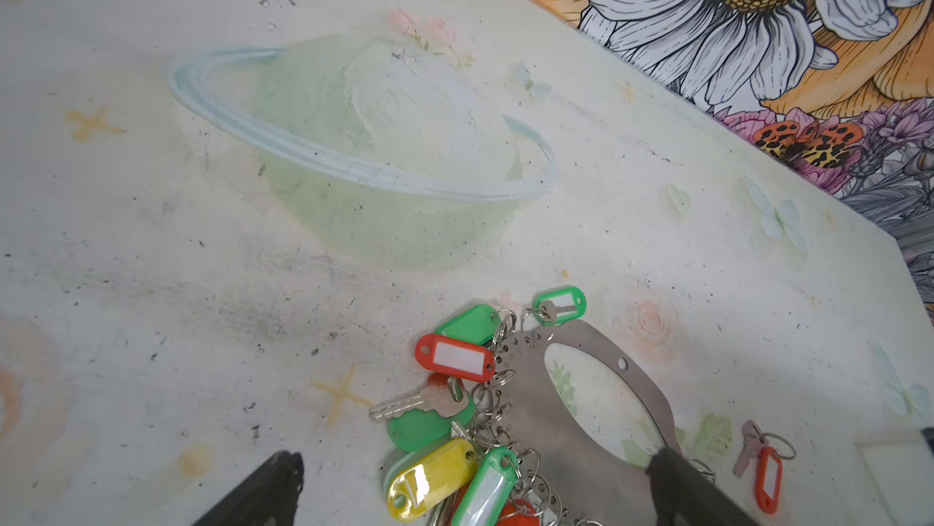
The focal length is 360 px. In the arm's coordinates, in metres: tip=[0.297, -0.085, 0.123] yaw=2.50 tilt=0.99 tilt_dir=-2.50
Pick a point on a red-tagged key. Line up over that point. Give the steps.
Red-tagged key: at (455, 357)
Going straight down, the gripper lands at: (386, 470)
Offset right in the image ≈ 0.033 m
Offset up in the image ≈ 0.055 m
Image right, in the arm's axes = (cos(yaw), sin(yaw)) = (cos(2.50), sin(2.50)) = (-0.801, 0.598)
Image up, in the arm's axes = (-sin(yaw), cos(yaw)) = (-0.598, -0.801)
Move = offset right × image right + offset up × image up = 0.033 × (-0.801, 0.598) + 0.055 × (-0.598, -0.801) = (-0.059, -0.024) m
Goal = tip + move = (0.297, -0.085) + (-0.059, -0.024) = (0.238, -0.109) m
Distance to move = √((-0.059)² + (-0.024)²) = 0.064 m
Already lined up (within 0.02 m)? 0.064 ≥ 0.02, so no
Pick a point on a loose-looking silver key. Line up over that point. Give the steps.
Loose-looking silver key: at (433, 398)
Going straight down, the gripper lands at: (386, 470)
Offset right in the image ≈ 0.022 m
Offset up in the image ≈ 0.034 m
Image right, in the arm's axes = (cos(yaw), sin(yaw)) = (cos(2.50), sin(2.50)) = (-0.801, 0.598)
Image up, in the arm's axes = (-sin(yaw), cos(yaw)) = (-0.598, -0.801)
Move = offset right × image right + offset up × image up = 0.022 × (-0.801, 0.598) + 0.034 × (-0.598, -0.801) = (-0.038, -0.014) m
Goal = tip + move = (0.297, -0.085) + (-0.038, -0.014) = (0.259, -0.099) m
Distance to move = √((-0.038)² + (-0.014)²) = 0.040 m
Already lined up (within 0.02 m)? 0.040 ≥ 0.02, so no
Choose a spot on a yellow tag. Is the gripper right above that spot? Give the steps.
Yellow tag: at (422, 485)
Going straight down, the gripper lands at: (386, 470)
Offset right in the image ≈ 0.016 m
Offset up in the image ≈ -0.007 m
Image right, in the arm's axes = (cos(yaw), sin(yaw)) = (cos(2.50), sin(2.50)) = (-0.801, 0.598)
Image up, in the arm's axes = (-sin(yaw), cos(yaw)) = (-0.598, -0.801)
Move = offset right × image right + offset up × image up = 0.016 × (-0.801, 0.598) + (-0.007) × (-0.598, -0.801) = (-0.009, 0.015) m
Goal = tip + move = (0.297, -0.085) + (-0.009, 0.015) = (0.288, -0.070) m
Distance to move = √((-0.009)² + 0.015²) = 0.017 m
Lined up (within 0.02 m)? 0.017 < 0.02, so yes
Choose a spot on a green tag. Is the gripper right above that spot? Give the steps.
Green tag: at (473, 328)
Going straight down, the gripper lands at: (386, 470)
Offset right in the image ≈ 0.045 m
Offset up in the image ≈ 0.074 m
Image right, in the arm's axes = (cos(yaw), sin(yaw)) = (cos(2.50), sin(2.50)) = (-0.801, 0.598)
Image up, in the arm's axes = (-sin(yaw), cos(yaw)) = (-0.598, -0.801)
Move = offset right × image right + offset up × image up = 0.045 × (-0.801, 0.598) + 0.074 × (-0.598, -0.801) = (-0.080, -0.032) m
Goal = tip + move = (0.297, -0.085) + (-0.080, -0.032) = (0.217, -0.117) m
Distance to move = √((-0.080)² + (-0.032)²) = 0.086 m
Lined up (within 0.02 m)? 0.086 ≥ 0.02, so no
